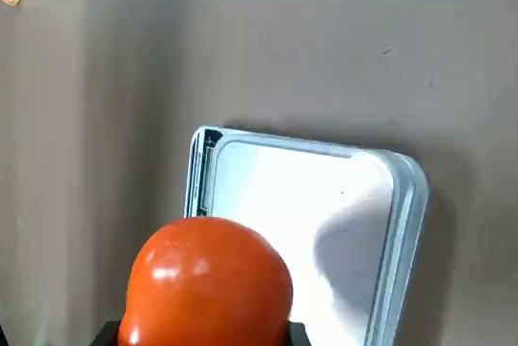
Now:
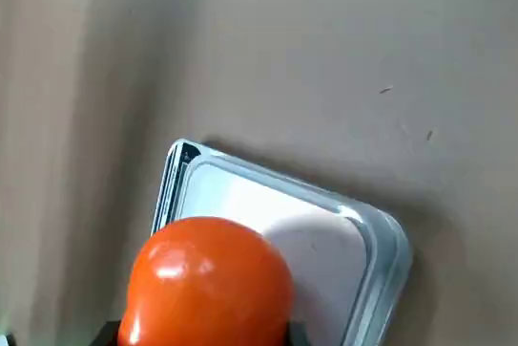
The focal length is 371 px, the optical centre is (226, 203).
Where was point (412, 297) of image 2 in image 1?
[436, 227]
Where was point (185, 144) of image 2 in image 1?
[207, 130]
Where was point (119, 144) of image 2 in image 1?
[136, 144]
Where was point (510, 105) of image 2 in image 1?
[501, 44]
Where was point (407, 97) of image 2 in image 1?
[408, 52]
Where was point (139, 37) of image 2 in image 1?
[142, 41]
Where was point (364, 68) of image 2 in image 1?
[365, 34]
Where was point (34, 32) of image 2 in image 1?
[32, 54]
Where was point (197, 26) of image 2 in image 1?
[200, 21]
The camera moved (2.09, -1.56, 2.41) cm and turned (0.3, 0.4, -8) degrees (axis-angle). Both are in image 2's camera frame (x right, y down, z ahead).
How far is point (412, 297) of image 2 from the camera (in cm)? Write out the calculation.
Match in image 1: (436, 227)
Lens distortion: small
Without the rotation = (436, 227) rotated by (-0.3, -0.4, 8) degrees = (427, 258)
Parallax in y = 258 - 297 = -39 px
Pixels from centre = 258 - 203 = 55 px
Depth = (focal length * move down - pixels from centre * move ahead) / parallax = (371 * (-1.56) - 55 * 2.41) / (-39) = (-578.76 - 132.55) / (-39) = -711.31 / (-39) = 18.2 cm
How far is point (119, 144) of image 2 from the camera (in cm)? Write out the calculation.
Match in image 1: (136, 144)
Lens distortion: small
Without the rotation = (136, 144) rotated by (-0.3, -0.4, 8) degrees = (142, 134)
Parallax in x = 142 - 119 = 23 px
Pixels from centre = 142 - 226 = -84 px
Depth = (focal length * move right - pixels from centre * move ahead) / parallax = (371 * 2.09 - (-84) * 2.41) / 23 = (775.39 - (-202.44)) / 23 = 977.83 / 23 = 42.5 cm
